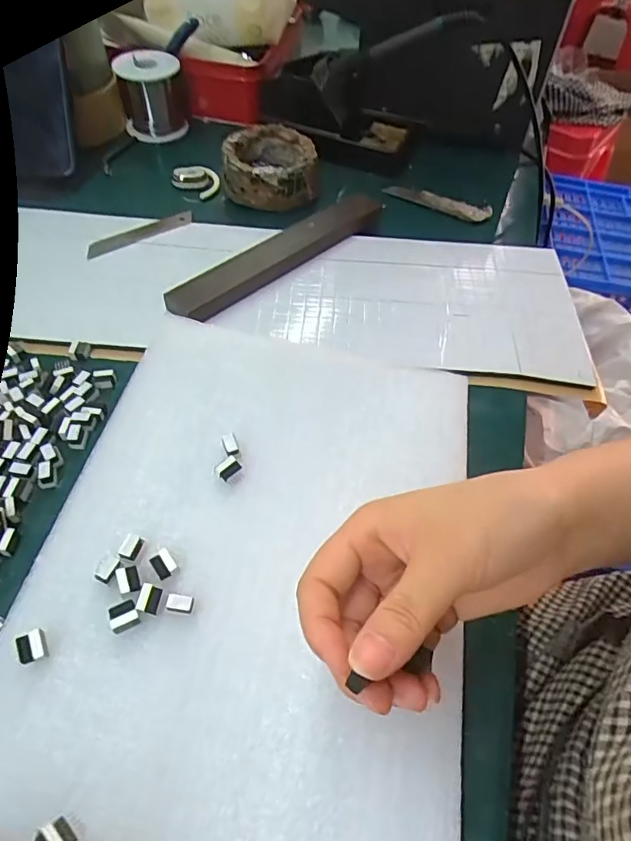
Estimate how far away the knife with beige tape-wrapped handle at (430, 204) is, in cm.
49.7
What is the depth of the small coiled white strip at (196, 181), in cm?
49.0
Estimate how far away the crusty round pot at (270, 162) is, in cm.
48.8
